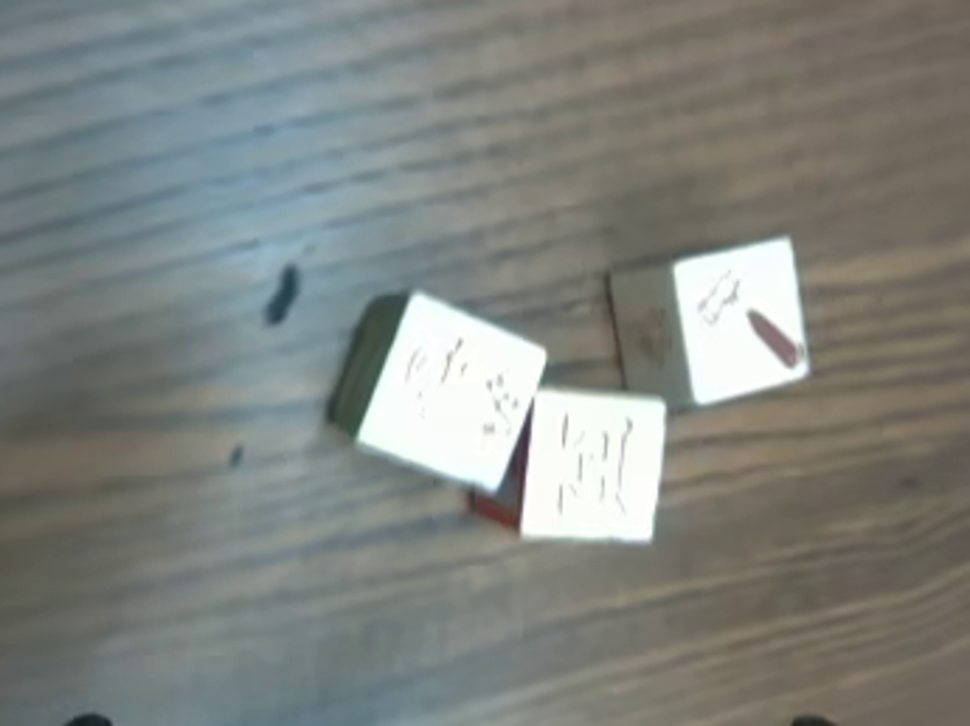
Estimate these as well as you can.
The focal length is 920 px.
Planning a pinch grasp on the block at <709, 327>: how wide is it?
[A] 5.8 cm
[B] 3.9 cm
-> B
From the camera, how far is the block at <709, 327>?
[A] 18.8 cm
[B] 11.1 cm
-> A
